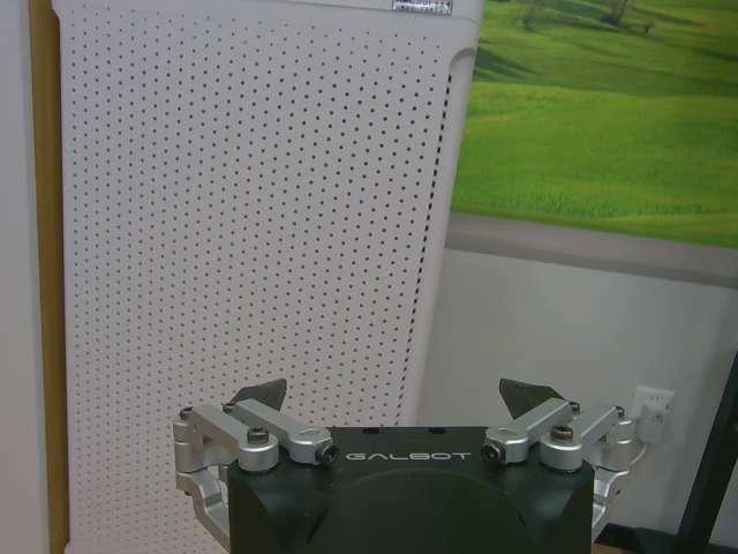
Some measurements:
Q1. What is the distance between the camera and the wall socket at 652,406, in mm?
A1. 1047 mm

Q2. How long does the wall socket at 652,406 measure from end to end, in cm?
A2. 12.5 cm

